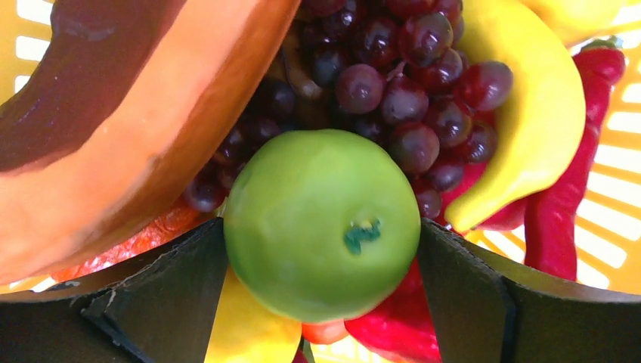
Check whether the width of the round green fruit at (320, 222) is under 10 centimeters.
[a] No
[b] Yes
b
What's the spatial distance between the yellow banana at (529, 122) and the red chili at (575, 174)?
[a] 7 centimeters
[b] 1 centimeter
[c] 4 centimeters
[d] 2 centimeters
c
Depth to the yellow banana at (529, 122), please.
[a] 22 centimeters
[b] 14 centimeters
b
